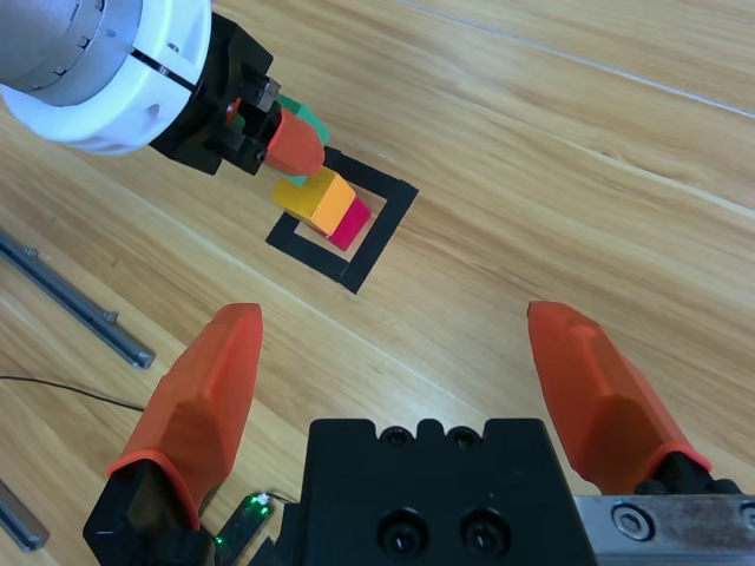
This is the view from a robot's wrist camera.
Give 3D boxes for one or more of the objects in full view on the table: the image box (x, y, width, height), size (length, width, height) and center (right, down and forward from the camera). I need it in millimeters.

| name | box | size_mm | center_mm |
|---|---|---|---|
| red block | [326, 198, 44, 53] | [40, 11, 36] | [-21, -45, 377] |

